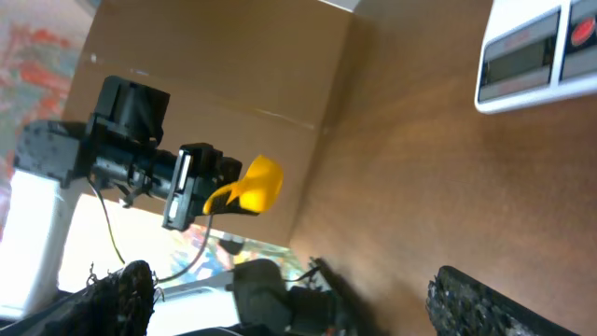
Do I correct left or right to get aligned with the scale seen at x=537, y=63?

right

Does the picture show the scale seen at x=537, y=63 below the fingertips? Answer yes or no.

no

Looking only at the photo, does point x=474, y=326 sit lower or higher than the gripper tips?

lower

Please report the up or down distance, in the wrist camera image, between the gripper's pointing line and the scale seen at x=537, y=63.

up: 5cm

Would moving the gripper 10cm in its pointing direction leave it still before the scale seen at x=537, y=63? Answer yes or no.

yes

